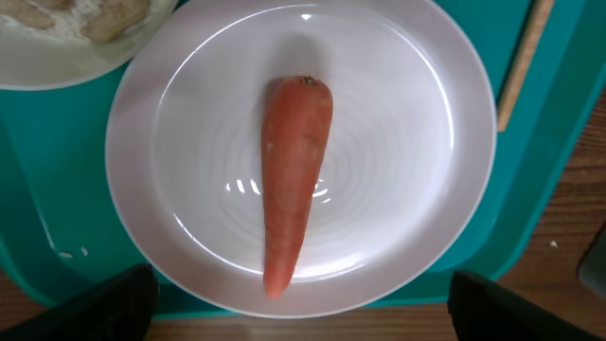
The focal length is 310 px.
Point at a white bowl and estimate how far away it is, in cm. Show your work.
Pixel: (385, 48)
Endpoints: (106, 159), (492, 159)
Span in the image = 492 - 106 = 386 px
Real span: about 18.6 cm
Distance from the camera = focal length * real span / span in the image = 310 * 18.6 / 386 = 14.9 cm
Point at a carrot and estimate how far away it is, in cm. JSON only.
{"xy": [295, 128], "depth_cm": 12.9}
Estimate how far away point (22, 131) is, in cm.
14.5
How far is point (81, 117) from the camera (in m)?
0.15
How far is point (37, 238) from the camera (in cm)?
16.5
